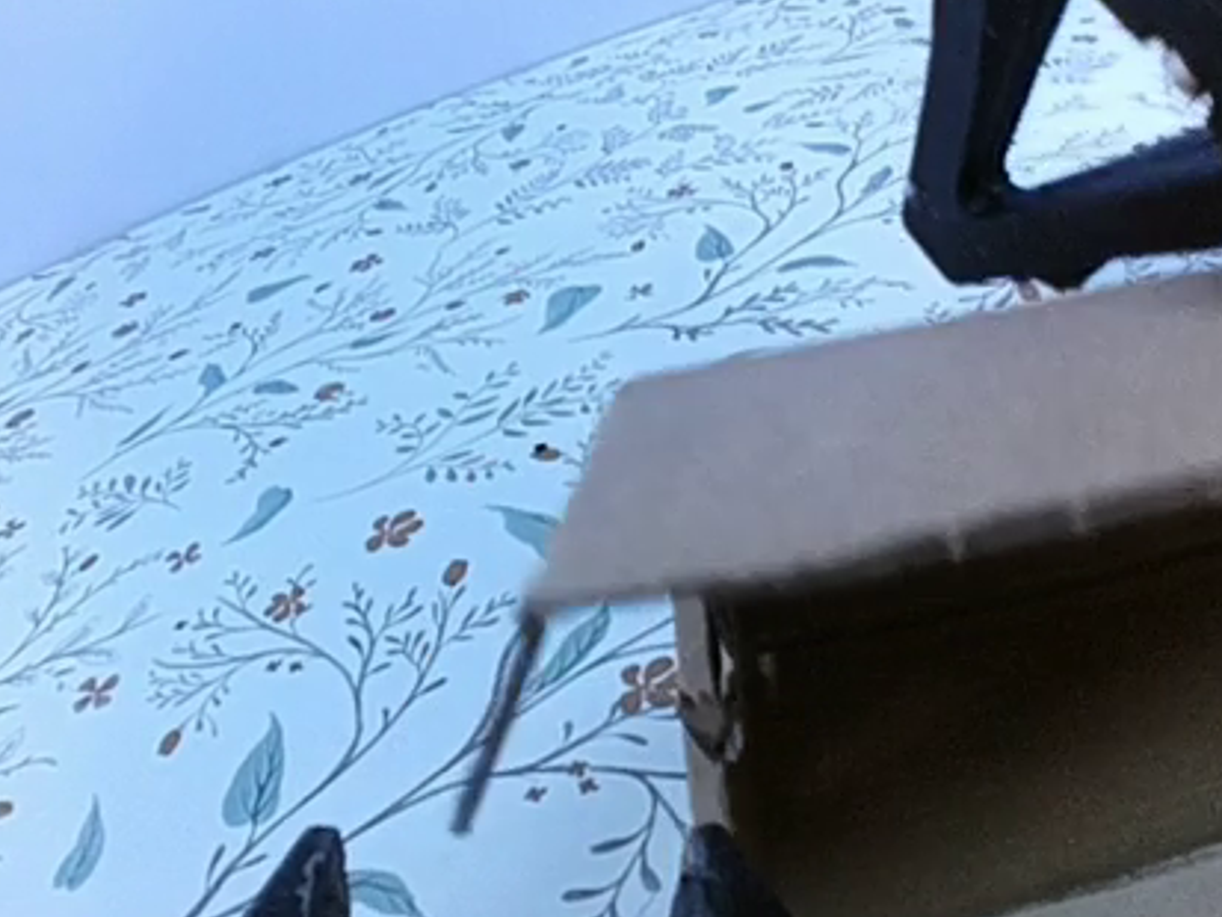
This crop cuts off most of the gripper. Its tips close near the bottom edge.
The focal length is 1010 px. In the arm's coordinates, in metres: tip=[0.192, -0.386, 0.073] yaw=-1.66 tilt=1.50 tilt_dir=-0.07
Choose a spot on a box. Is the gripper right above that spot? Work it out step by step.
Box: at (930, 711)
Going straight down, the gripper lands: below the image
Offset right in the image ≈ 0.062 m
Offset up in the image ≈ 0.058 m
Image right, in the arm's axes = (cos(yaw), sin(yaw)) = (cos(-1.66), sin(-1.66)) = (-0.089, -0.996)
Image up, in the arm's axes = (-sin(yaw), cos(yaw)) = (0.996, -0.089)
Move = offset right × image right + offset up × image up = 0.062 × (-0.089, -0.996) + 0.058 × (0.996, -0.089) = (0.052, -0.067) m
New position = tip + move = (0.192, -0.386) + (0.052, -0.067) = (0.244, -0.453) m
Distance to move = √(0.052² + (-0.067)²) = 0.085 m
Lined up (within 0.02 m)? 0.085 ≥ 0.02, so no
